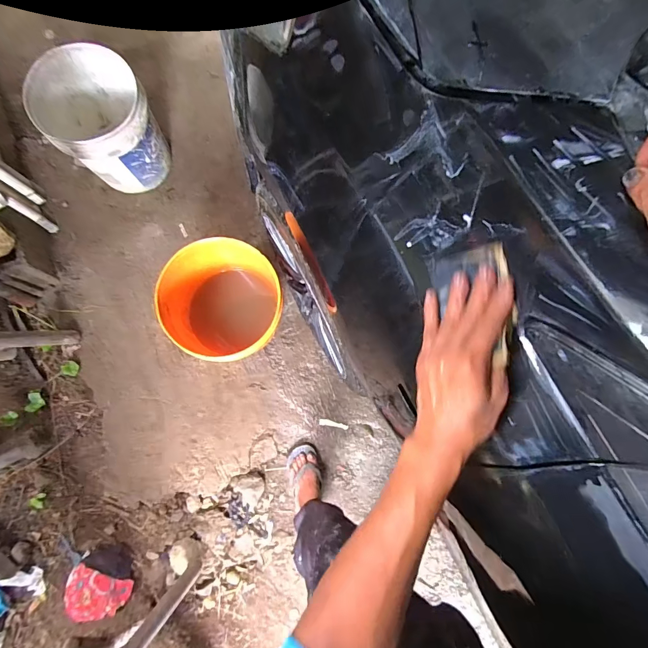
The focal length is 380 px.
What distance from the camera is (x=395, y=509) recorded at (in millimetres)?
324

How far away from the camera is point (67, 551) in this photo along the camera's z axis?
1.136 metres

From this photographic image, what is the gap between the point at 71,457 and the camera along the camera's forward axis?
3.730 feet

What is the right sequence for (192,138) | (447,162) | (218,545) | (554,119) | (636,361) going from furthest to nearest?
(192,138) → (218,545) → (447,162) → (554,119) → (636,361)

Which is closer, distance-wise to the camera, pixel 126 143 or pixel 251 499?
pixel 126 143

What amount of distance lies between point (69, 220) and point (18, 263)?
0.784ft

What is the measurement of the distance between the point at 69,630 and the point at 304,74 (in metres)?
1.593

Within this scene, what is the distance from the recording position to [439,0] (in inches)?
13.91

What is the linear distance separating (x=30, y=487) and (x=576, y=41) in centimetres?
157.6

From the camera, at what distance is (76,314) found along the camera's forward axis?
1252 millimetres

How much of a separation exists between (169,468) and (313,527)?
0.557 m

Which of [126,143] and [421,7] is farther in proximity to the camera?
[126,143]

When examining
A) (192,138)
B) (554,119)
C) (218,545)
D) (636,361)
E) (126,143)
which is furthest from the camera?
(192,138)

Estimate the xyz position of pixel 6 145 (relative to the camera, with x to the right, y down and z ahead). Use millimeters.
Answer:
(-1088, -611, 1292)

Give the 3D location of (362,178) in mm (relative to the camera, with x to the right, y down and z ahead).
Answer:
(45, -168, 435)

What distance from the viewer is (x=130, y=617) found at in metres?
1.106

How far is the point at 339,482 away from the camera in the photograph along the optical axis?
1.208 meters

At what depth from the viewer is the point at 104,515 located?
114.5cm

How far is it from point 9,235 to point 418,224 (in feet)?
3.957

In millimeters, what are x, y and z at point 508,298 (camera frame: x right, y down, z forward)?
(160, -22, 326)

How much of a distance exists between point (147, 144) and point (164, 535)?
122.3 centimetres

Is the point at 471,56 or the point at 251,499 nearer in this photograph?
the point at 471,56

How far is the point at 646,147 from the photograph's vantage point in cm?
26.1
